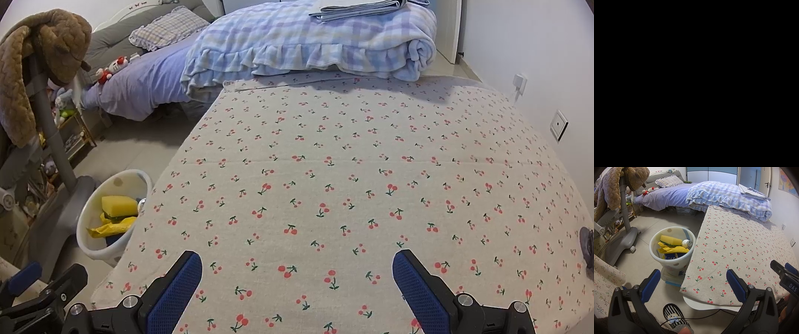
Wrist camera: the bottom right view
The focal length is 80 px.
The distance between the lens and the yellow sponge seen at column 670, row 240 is 0.30 m.
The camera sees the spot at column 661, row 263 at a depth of 0.24 m.
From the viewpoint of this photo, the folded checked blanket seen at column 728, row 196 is 0.43 m away.
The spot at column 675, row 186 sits 1.03 m from the camera.
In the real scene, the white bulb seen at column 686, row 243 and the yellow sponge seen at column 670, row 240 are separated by 0.07 m, point to point.
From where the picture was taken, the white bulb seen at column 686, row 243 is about 0.32 m away.
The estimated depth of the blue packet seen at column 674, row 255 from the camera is 0.29 m.
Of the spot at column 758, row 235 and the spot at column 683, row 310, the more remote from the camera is the spot at column 683, row 310.
